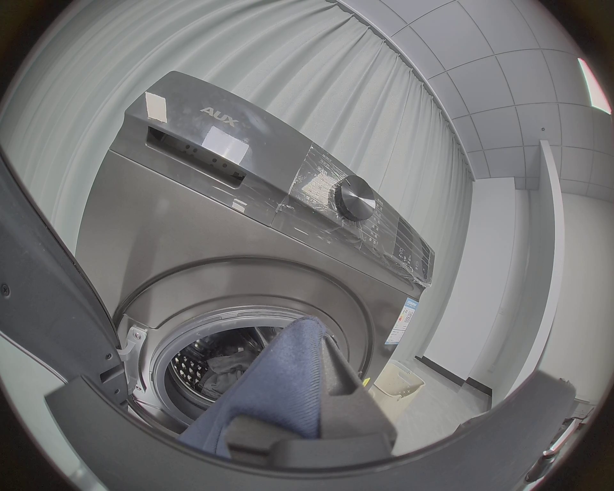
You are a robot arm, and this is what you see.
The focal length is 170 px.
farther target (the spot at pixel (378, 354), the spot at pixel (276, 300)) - the spot at pixel (378, 354)
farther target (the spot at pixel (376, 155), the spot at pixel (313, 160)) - the spot at pixel (376, 155)
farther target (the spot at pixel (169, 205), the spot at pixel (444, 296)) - the spot at pixel (444, 296)
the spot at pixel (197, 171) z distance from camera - 14.0 centimeters
